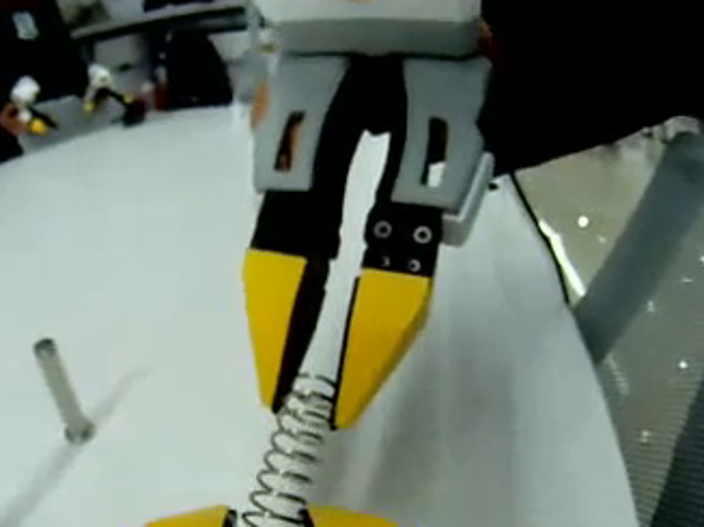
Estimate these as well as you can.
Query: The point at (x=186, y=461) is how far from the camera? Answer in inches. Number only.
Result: 7.3
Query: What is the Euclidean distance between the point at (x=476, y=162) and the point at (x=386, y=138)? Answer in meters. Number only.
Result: 0.776
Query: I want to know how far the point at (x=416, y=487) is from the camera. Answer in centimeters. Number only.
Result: 18.2
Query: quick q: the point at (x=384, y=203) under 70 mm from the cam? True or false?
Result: False
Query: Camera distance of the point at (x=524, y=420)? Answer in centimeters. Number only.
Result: 21.9
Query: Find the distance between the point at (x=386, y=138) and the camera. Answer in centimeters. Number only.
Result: 88.4
